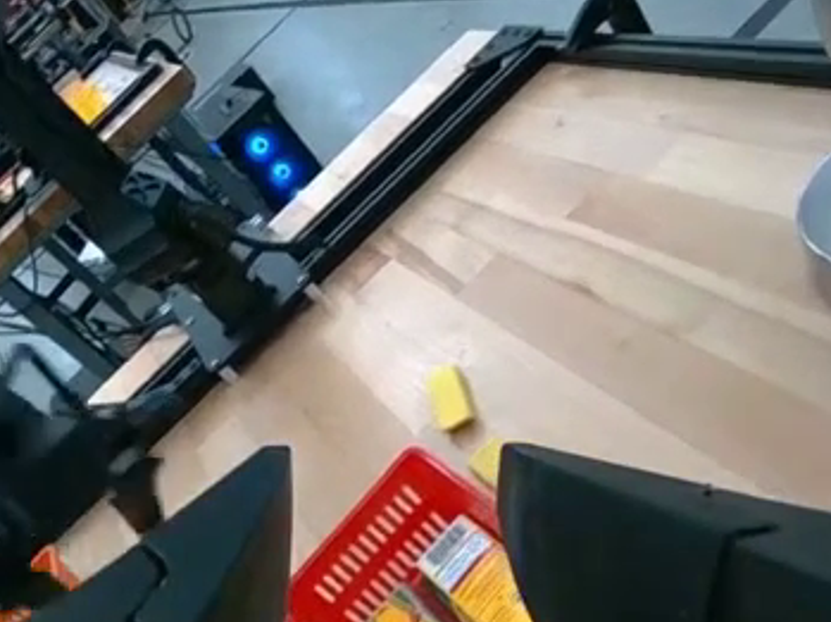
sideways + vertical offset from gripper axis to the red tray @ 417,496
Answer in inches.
To line the gripper up with the red tray @ 417,496 in its own frame, it should move 1.4 in to the right and 6.6 in down.

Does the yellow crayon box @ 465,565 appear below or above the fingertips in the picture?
The yellow crayon box @ 465,565 appears below the fingertips in the picture.

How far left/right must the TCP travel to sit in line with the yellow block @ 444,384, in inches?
From here, 2.4 in to the right.

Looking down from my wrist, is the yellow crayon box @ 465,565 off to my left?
Nope

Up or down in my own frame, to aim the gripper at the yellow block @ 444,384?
To aim directly at the yellow block @ 444,384, the end effector must shift, in its own frame, down.

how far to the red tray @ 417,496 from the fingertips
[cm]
The fingertips are 31.8 cm from the red tray @ 417,496.

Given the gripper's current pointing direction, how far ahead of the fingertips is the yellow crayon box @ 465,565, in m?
0.226 m or so.

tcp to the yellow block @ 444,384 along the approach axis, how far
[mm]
Roughly 372 mm.

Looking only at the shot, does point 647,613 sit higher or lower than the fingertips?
Point 647,613 is lower in the shot.

